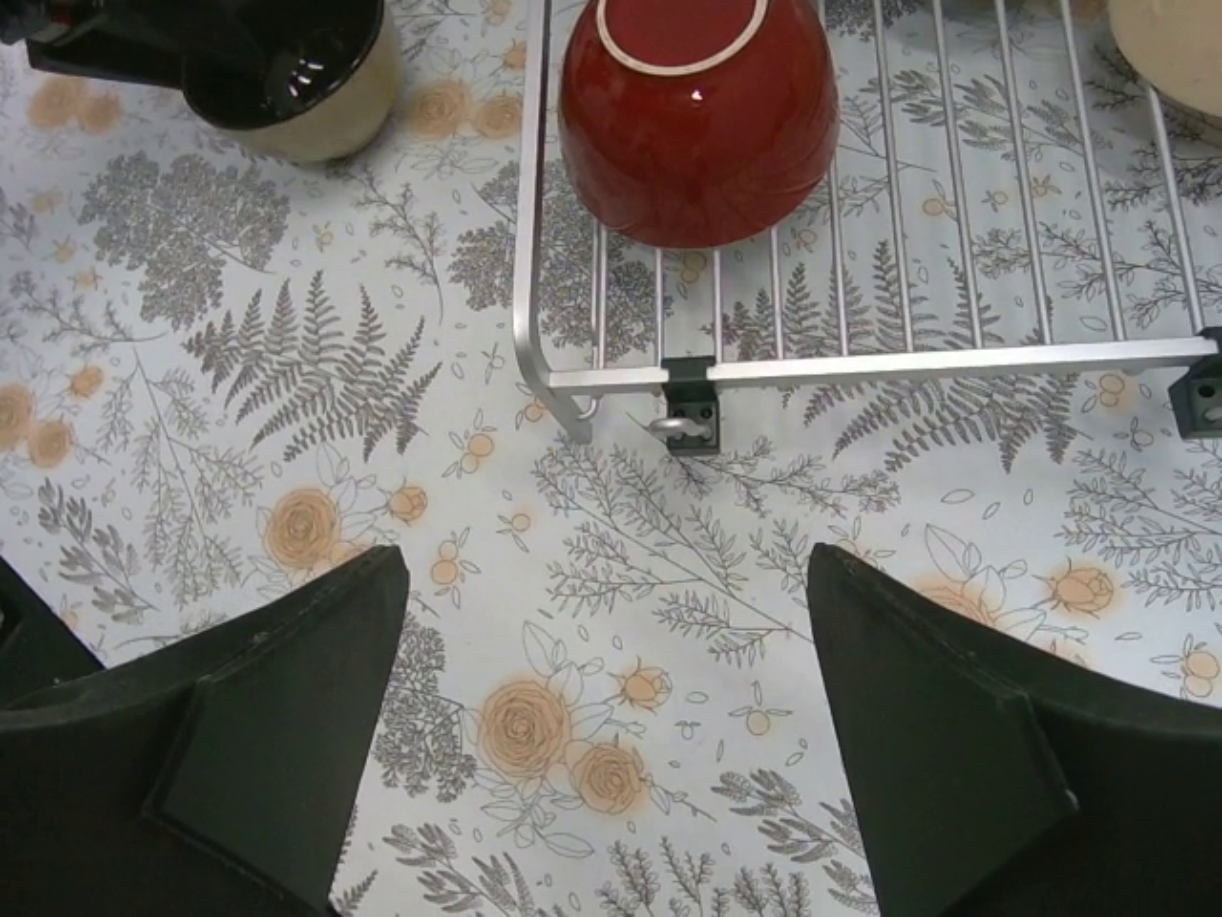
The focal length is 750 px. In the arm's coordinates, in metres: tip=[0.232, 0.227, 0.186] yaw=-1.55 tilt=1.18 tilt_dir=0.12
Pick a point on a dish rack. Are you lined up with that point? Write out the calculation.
Dish rack: pixel (690, 383)
Spot straight below the gripper: (706, 630)
Gap right in the image ≈ 0.006 m (measured parallel to the ground, though from here the point appears left of the landing spot)
Gap up in the image ≈ 0.080 m
Image right, in the arm's axes = (cos(yaw), sin(yaw)) = (cos(-1.55), sin(-1.55)) = (0.021, -1.000)
Image up, in the arm's axes = (-sin(yaw), cos(yaw)) = (1.000, 0.021)
Move = gap right * image right + gap up * image up = 0.006 * (0.021, -1.000) + 0.080 * (1.000, 0.021) = (0.080, -0.004) m
Target = tip + move = (0.232, 0.227) + (0.080, -0.004) = (0.312, 0.223) m
Distance to move = sqrt(0.080^2 + (-0.004)^2) = 0.080 m
Lined up (within 0.02 m)? 0.080 >= 0.02, so no
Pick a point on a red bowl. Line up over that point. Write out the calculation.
Red bowl: pixel (697, 104)
Spot straight below the gripper: (706, 630)
Gap right in the image ≈ 0.015 m
Gap up in the image ≈ 0.166 m
Image right, in the arm's axes = (cos(yaw), sin(yaw)) = (cos(-1.55), sin(-1.55)) = (0.021, -1.000)
Image up, in the arm's axes = (-sin(yaw), cos(yaw)) = (1.000, 0.021)
Move = gap right * image right + gap up * image up = 0.015 * (0.021, -1.000) + 0.166 * (1.000, 0.021) = (0.166, -0.012) m
Target = tip + move = (0.232, 0.227) + (0.166, -0.012) = (0.398, 0.215) m
Distance to move = sqrt(0.166^2 + (-0.012)^2) = 0.166 m
Lined up already (within 0.02 m)? 0.166 >= 0.02, so no
